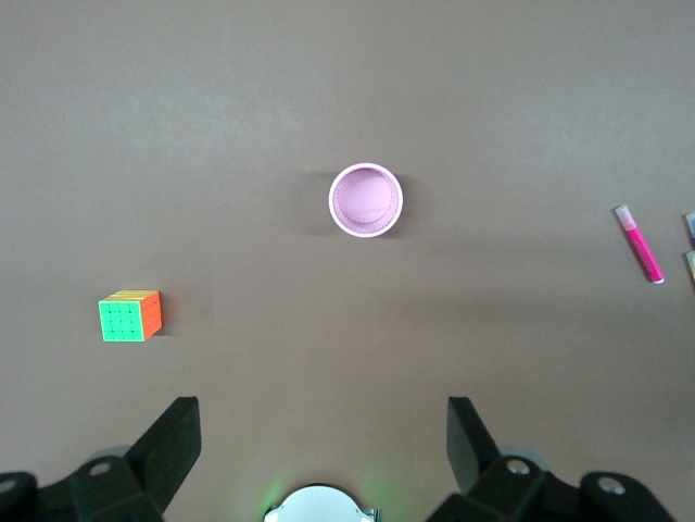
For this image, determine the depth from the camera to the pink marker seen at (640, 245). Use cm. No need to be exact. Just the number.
61
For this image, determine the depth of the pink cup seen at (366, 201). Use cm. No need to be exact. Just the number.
60
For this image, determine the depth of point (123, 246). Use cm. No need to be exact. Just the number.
63
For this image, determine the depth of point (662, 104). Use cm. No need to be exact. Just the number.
58
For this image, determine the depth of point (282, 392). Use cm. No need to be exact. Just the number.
67
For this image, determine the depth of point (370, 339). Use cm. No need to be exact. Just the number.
65
